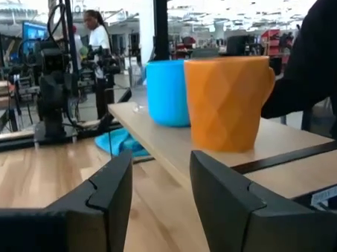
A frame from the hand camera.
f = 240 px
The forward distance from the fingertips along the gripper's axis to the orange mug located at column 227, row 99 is 135 millimeters.
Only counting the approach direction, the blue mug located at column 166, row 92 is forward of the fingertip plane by 230 millimeters.
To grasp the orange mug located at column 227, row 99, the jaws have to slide right.
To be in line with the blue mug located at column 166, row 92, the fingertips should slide 20 millimeters right.
